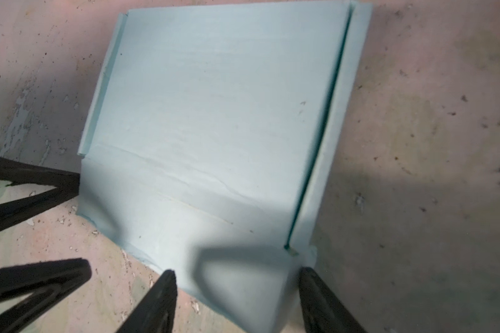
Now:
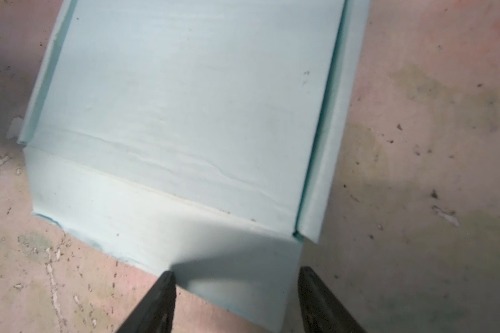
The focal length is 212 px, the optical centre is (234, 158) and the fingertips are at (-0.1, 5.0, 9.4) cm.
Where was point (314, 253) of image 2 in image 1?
[359, 222]
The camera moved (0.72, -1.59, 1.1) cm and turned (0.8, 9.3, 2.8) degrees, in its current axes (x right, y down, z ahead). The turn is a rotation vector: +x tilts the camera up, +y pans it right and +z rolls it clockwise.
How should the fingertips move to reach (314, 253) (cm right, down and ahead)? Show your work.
Match in image 1: (359, 222)
Lens distortion: small
Without the rotation = (359, 222) rotated by (-0.8, -9.3, -2.8) degrees = (319, 215)
Disparity in y = 215 - 253 = -38 px
Pixels from centre = 215 - 158 = 57 px
Depth = (focal length × move down - pixels from centre × move ahead) / disparity = (212 × (-1.59) - 57 × 1.1) / (-38) = (-337.08 - 62.7) / (-38) = -399.78 / (-38) = 10.5 cm
Right of the camera ≈ 3.9 cm
Down from the camera ≈ 4.4 cm
From the fingertips = (right, down, depth) - fingertips = (3.9, 4.4, 10.5) - (-0.1, 5.0, 9.4) = (4.0, -0.6, 1.1) cm
Is that point where the fingertips would close? maybe
